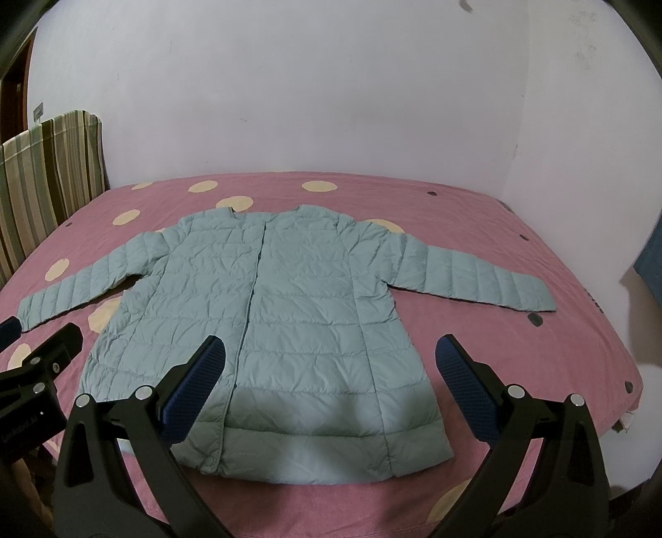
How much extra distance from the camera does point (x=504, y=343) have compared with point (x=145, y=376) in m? 0.090
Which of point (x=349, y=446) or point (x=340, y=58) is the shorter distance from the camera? point (x=349, y=446)
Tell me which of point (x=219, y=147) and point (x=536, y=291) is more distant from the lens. point (x=219, y=147)
